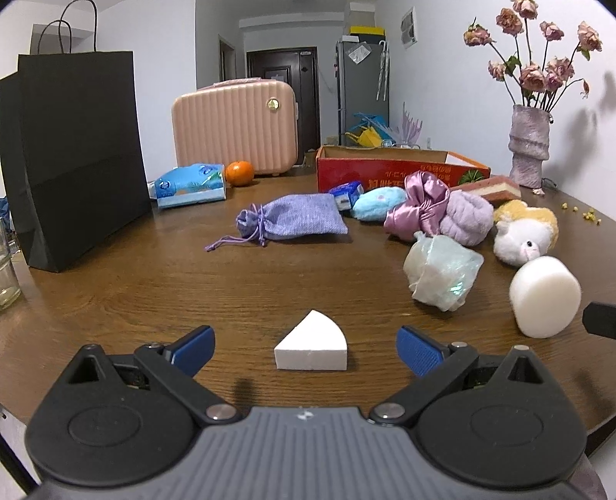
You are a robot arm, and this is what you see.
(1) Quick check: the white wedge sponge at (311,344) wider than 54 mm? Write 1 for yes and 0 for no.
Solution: 0
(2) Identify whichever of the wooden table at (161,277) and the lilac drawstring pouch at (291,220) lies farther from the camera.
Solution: the lilac drawstring pouch
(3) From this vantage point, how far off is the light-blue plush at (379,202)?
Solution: 365 mm
